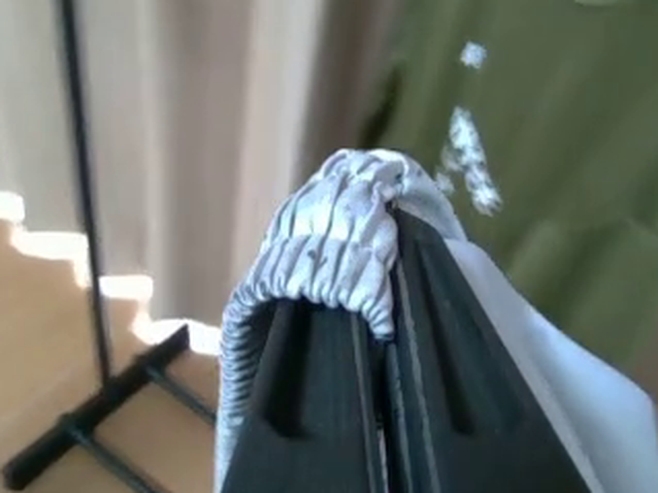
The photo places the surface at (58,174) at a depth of 1127 millimeters.
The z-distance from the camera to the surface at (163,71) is 866 millimeters.
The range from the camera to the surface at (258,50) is 707 millimeters.
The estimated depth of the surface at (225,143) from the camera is 766 millimeters.
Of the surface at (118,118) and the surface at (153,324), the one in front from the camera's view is the surface at (118,118).
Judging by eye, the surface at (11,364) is 1093 millimeters from the camera.
